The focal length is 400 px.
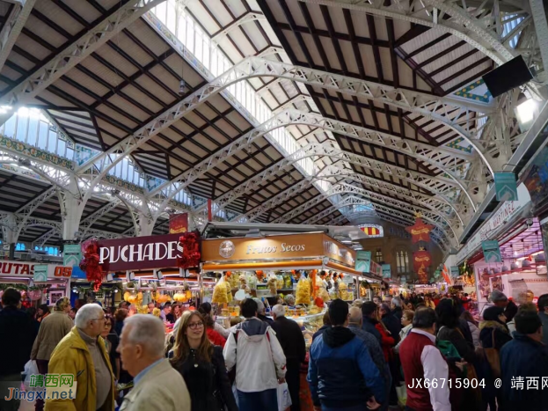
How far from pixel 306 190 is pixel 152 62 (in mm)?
18410

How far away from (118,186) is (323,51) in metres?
12.6

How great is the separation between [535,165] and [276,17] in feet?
25.3

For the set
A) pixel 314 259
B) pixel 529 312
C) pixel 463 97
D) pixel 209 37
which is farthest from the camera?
pixel 209 37

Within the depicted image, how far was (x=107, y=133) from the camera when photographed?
52.4ft

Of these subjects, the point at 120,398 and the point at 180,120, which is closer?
the point at 120,398

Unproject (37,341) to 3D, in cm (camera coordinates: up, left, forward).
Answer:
(-159, 278, 476)

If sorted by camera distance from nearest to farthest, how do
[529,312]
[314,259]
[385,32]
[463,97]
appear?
1. [529,312]
2. [314,259]
3. [385,32]
4. [463,97]

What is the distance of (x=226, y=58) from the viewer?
1626 cm

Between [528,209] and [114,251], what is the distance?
8.25 meters

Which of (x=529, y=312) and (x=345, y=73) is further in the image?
(x=345, y=73)

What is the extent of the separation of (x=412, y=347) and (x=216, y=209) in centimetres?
2244

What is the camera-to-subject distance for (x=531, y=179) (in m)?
6.28

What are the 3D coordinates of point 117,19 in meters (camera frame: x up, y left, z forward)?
(4.84, 4.08, 10.53)

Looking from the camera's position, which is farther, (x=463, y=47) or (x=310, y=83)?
(x=310, y=83)

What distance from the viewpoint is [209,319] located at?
4605 mm

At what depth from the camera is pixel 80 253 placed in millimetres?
14391

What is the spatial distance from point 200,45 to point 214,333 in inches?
494

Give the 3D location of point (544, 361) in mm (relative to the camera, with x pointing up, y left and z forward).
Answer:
(-1069, -1861, 2717)

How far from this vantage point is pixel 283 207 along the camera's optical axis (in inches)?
1246

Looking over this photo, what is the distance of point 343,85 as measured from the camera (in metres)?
12.3

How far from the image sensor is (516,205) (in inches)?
286

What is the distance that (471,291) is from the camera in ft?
56.0
